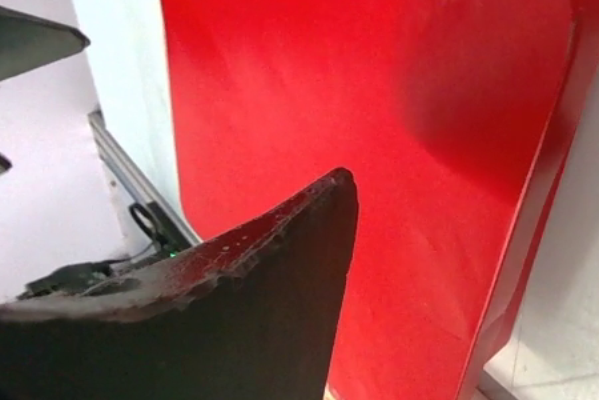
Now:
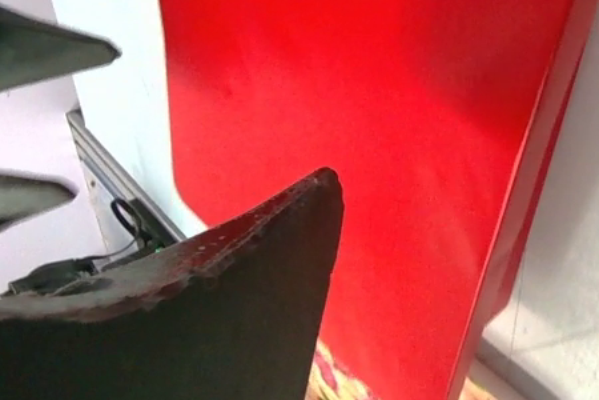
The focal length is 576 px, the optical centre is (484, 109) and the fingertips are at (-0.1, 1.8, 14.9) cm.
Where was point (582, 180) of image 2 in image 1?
[582, 230]
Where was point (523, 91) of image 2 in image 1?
[519, 154]
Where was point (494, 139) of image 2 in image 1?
[492, 193]
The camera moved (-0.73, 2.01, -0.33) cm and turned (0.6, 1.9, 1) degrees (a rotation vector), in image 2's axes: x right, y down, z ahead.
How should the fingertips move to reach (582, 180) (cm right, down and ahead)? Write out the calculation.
Match in image 1: (582, 230)
Lens distortion: small
With the camera's turn undone = (582, 230) rotated by (-0.6, -1.9, -1) degrees = (565, 234)
Parallax in y = 234 - 180 = 54 px
Pixels from centre = 234 - 109 = 125 px
Depth = (focal length × move down - pixels from centre × move ahead) / parallax = (576 × 2.01 - 125 × (-0.33)) / 54 = (1157.76 - (-41.25)) / 54 = 1199.01 / 54 = 22.2 cm
Right of the camera = (x - centre x) × depth / focal length = (582 - 484) × 22.2 / 576 = 3.8 cm
Down from the camera = (y - centre y) × depth / focal length = (180 - 109) × 22.2 / 576 = 2.7 cm
From the fingertips = (right, down, depth) - fingertips = (3.8, 2.7, 22.2) - (-0.1, 1.8, 14.9) = (3.9, 0.9, 7.3) cm
Between the fingers? no
